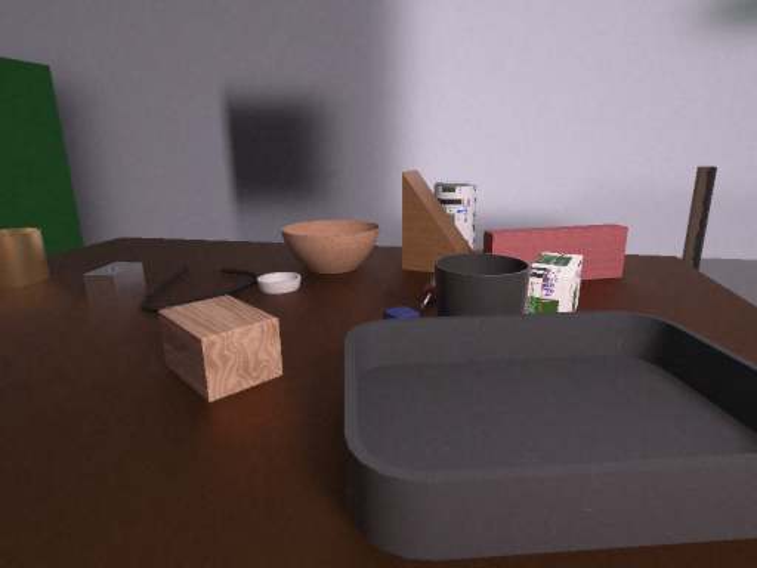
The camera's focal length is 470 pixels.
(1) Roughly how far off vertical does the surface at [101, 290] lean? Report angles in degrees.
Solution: 0°
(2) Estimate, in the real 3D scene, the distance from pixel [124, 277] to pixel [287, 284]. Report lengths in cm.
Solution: 20 cm
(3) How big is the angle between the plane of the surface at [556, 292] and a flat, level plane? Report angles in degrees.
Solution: 90°
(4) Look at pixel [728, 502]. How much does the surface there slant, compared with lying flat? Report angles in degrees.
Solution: 90°
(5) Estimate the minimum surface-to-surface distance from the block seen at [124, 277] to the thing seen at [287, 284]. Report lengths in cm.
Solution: 15 cm
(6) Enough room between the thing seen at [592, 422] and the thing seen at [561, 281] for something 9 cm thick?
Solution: No
